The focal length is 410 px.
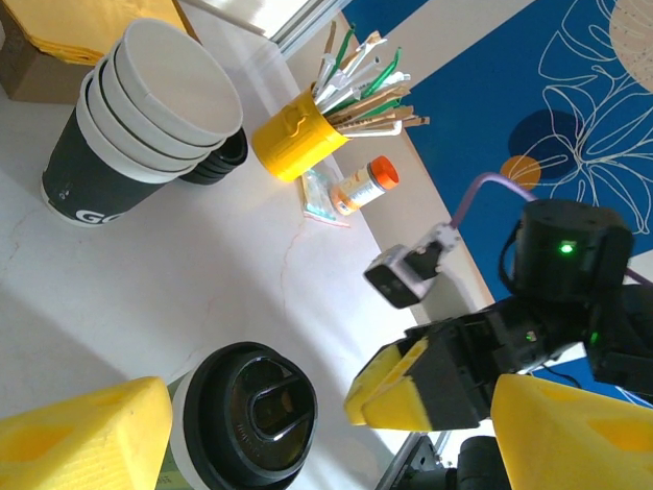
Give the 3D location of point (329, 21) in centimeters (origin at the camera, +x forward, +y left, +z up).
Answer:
(79.8, -0.5, 43.8)

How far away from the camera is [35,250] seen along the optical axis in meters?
0.297

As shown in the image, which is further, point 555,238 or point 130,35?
point 555,238

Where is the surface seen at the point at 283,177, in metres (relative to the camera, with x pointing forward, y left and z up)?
(0.593, 0.062, 0.097)

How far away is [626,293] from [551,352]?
2.69 inches

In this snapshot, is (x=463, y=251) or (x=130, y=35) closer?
(x=130, y=35)

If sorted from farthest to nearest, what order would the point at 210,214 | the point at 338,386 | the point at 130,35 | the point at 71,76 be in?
the point at 338,386
the point at 210,214
the point at 71,76
the point at 130,35

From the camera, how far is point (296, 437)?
24.4 cm

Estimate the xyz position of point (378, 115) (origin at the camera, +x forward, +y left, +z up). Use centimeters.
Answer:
(51.1, -6.4, 16.2)

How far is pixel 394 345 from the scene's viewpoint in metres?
0.311

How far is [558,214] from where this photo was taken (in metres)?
0.291

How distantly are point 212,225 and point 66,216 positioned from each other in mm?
152

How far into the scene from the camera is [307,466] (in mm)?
404

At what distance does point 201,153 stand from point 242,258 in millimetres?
200

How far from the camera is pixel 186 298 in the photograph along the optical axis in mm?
380

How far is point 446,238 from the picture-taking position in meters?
0.297

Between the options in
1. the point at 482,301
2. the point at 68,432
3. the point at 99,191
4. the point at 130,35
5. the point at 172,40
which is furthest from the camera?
the point at 482,301

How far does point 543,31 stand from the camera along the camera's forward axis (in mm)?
630

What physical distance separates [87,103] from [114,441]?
0.246 m

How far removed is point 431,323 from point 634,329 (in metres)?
0.137

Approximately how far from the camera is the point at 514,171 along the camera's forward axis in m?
0.677

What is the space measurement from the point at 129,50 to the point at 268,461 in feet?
0.794

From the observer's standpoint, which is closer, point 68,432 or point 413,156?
point 68,432
